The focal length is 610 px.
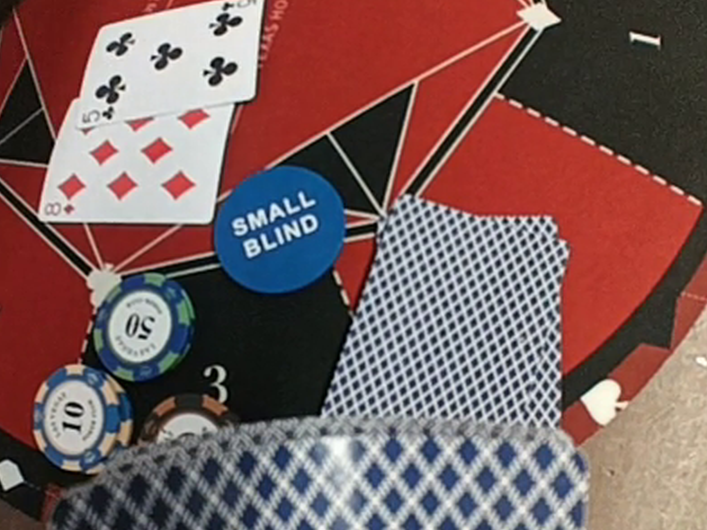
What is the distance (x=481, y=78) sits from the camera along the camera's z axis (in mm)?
224

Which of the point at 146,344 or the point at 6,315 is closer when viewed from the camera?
the point at 146,344

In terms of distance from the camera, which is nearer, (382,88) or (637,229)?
(637,229)

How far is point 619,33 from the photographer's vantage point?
22.1 centimetres

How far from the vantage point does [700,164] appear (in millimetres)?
200

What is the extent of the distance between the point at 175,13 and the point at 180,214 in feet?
0.346

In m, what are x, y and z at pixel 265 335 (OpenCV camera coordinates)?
(-0.031, 0.024, 0.207)

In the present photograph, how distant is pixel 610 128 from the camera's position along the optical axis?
0.688 ft

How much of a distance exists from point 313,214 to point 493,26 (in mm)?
108

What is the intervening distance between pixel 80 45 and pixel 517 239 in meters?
0.225

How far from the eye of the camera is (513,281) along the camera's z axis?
0.643 feet

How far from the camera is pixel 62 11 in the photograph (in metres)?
0.278

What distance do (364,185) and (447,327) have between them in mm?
60

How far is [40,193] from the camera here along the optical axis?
24.3cm

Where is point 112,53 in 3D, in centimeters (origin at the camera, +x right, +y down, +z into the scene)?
(-11.2, -10.1, 25.8)

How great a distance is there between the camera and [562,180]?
0.207 meters

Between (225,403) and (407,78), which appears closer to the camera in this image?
(225,403)

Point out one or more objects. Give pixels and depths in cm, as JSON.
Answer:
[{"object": "face-down card", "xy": [452, 315], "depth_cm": 19.5}, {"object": "blue small-blind button", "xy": [279, 230], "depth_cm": 21.4}]
